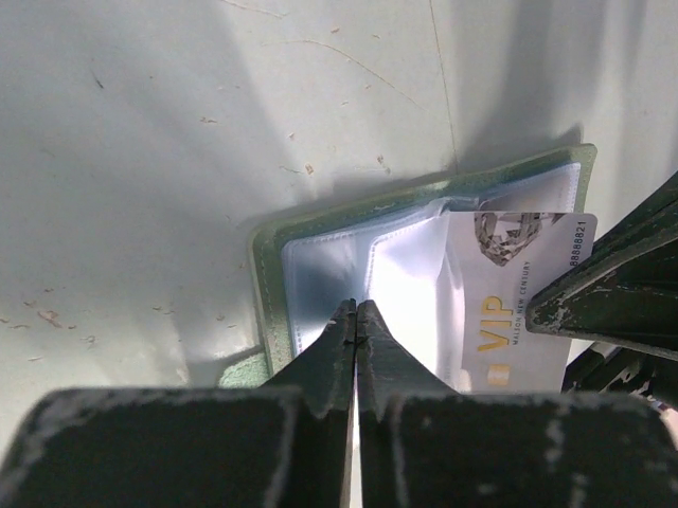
<question>nearer the camera? the spot at pixel (256, 49) or the spot at pixel (318, 217)</question>
<answer>The spot at pixel (256, 49).</answer>
<question>The spot at pixel (93, 276) is how far from the camera? (Unit: millimetres)</question>
<answer>Approx. 112 millimeters.</answer>
<question>depth of the spot at pixel (299, 90)
(Unit: millimetres)</question>
<answer>Approx. 121 millimeters.</answer>
<question>distance from camera to the spot at pixel (14, 52)? (Unit: millimetres)</question>
<answer>Approx. 89 millimeters.</answer>
<question>I want to know how far the spot at pixel (571, 258) is from the camera. (Unit: millimetres)</question>
<answer>Approx. 159 millimeters.</answer>
<question>How far does the spot at pixel (299, 90) sit from the spot at pixel (14, 52)? (Unit: millimetres)</question>
<answer>Approx. 61 millimeters.</answer>
